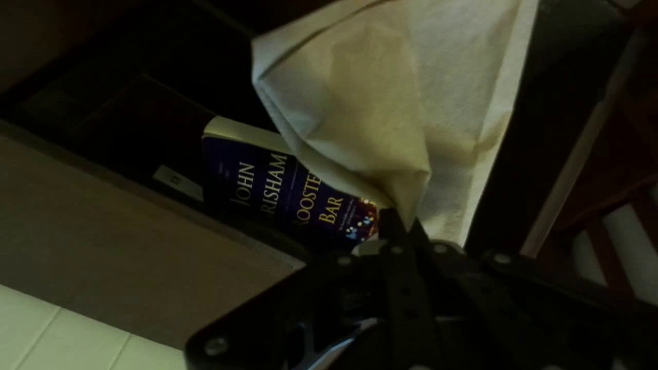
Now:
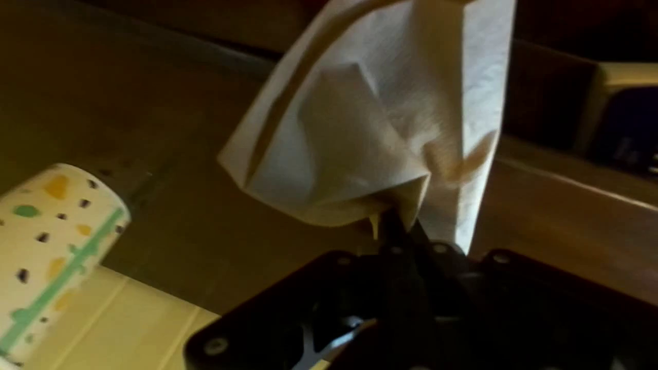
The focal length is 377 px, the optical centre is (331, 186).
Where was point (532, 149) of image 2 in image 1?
[98, 166]
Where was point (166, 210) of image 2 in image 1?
out of view
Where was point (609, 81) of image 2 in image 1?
[204, 130]
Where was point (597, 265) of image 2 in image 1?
[151, 230]
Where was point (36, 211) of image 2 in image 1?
out of view
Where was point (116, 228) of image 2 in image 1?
out of view
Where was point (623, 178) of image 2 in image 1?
[142, 187]
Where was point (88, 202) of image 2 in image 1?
out of view
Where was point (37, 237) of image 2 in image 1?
out of view
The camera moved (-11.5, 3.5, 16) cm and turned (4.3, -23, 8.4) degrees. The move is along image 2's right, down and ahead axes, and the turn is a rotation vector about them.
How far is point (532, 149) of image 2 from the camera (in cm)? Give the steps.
Same point in image 1: (98, 166)
Lens distortion: small
Without the rotation = (98, 166) rotated by (-4.3, 23, -8.4) degrees = (274, 215)
Shift in x = 274 − 532 = -258 px
Pixels from centre = 274 − 331 = -57 px
Depth = (focal length × move right − pixels from centre × move ahead) ÷ shift = (377 × (-11.5) − (-57) × 16) ÷ (-258) = (-4335.5 − (-912)) ÷ (-258) = -3423.5 ÷ (-258) = 13.3 cm
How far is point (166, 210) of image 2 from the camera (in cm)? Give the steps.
Same point in image 1: out of view, so can't triangulate
Depth by eye ≈ 26.0 cm
